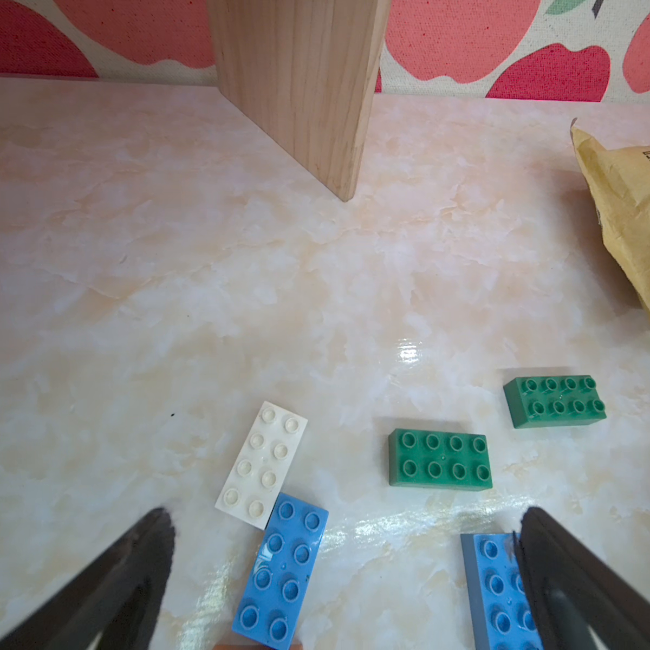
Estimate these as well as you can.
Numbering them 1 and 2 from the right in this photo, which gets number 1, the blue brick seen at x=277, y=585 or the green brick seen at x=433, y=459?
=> The green brick
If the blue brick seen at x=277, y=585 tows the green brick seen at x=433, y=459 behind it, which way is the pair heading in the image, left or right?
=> Left
